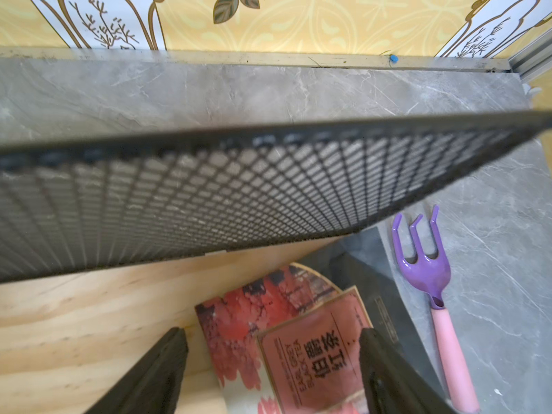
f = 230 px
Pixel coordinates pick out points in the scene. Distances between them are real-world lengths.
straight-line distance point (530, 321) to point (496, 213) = 13.6 centimeters
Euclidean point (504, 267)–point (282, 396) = 38.7 centimeters
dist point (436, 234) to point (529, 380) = 20.4 centimeters
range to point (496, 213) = 34.2 centimeters
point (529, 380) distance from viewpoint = 30.2 centimeters
